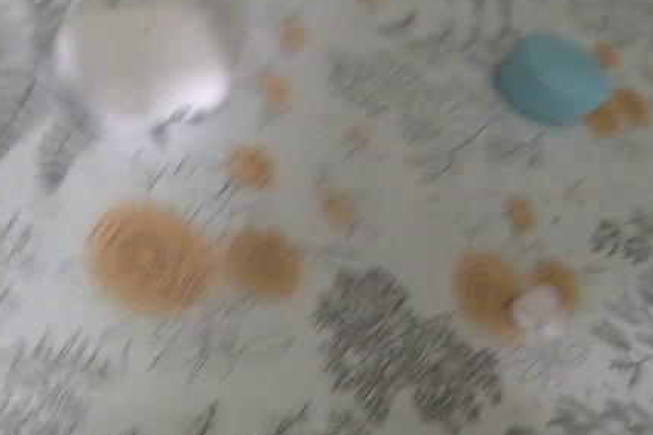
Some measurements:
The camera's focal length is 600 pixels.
### Judging by the photo, is the tiny white earbud more to the left or more to the right than the blurred white case at pixel column 145, row 59?
1: right
2: left
1: right

### Relative to where the pale blue case at pixel column 552, row 79 is, is the blurred white case at pixel column 145, row 59 closer to the lens or farther from it?
1: farther
2: closer
2: closer

### On the screen, to get to the tiny white earbud, which vertical direction does the pale blue case at pixel column 552, row 79 need to take?
1: up
2: down
2: down

### Looking at the gripper camera image, is the pale blue case at pixel column 552, row 79 wider than 3 centimetres?
1: No
2: Yes
2: Yes

### In the photo, is the pale blue case at pixel column 552, row 79 further right or further left than the blurred white case at pixel column 145, row 59?
1: left
2: right
2: right

### To get to the blurred white case at pixel column 145, row 59, what vertical direction in the photo does the tiny white earbud need to move in?
1: up
2: down
1: up

